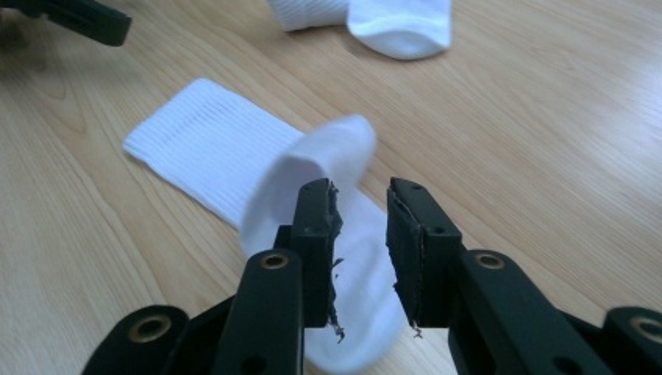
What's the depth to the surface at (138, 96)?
roughly 23.1 cm
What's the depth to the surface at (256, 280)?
roughly 6.4 cm
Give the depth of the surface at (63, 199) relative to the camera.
roughly 18.8 cm
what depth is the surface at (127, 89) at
roughly 23.5 cm
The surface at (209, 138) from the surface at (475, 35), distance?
roughly 21.5 cm
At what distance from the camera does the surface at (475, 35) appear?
roughly 26.4 cm
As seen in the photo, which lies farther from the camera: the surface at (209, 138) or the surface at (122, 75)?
the surface at (122, 75)
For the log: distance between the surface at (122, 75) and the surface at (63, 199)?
roughly 10.3 cm
